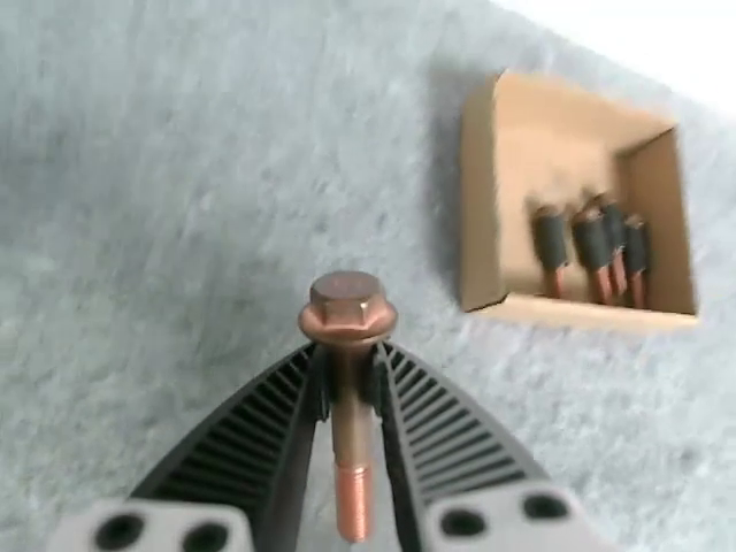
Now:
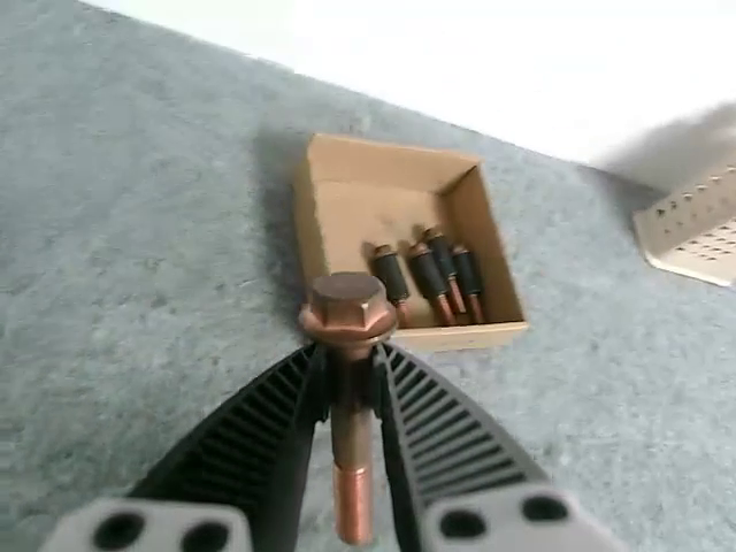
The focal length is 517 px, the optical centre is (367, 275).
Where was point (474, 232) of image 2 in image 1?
[651, 205]
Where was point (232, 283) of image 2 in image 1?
[393, 216]
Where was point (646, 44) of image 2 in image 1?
out of view
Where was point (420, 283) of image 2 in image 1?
[582, 252]
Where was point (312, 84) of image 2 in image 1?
[499, 11]
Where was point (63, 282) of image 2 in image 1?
[239, 191]
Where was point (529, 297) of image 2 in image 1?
[698, 286]
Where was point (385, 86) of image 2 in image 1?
[580, 23]
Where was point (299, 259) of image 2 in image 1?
[460, 204]
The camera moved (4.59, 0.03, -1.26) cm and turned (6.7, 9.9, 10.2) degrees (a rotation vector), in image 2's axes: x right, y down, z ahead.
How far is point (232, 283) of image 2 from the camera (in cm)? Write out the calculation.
Match in image 1: (393, 216)
Lens distortion: small
Corrected for the turn = (393, 216) rotated by (-6.7, -9.9, -10.2) degrees = (298, 281)
Shift in x = 298 - 232 = 66 px
Pixels from centre = 298 - 367 = -69 px
Depth = (focal length * move right - pixels from centre * move ahead) / shift = (517 * 4.59 - (-69) * (-1.26)) / 66 = (2373.03 - 86.94) / 66 = 2286.09 / 66 = 34.6 cm
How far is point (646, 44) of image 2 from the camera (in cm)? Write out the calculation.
Match in image 1: out of view, so can't triangulate
Estimated depth ≈ 44.8 cm
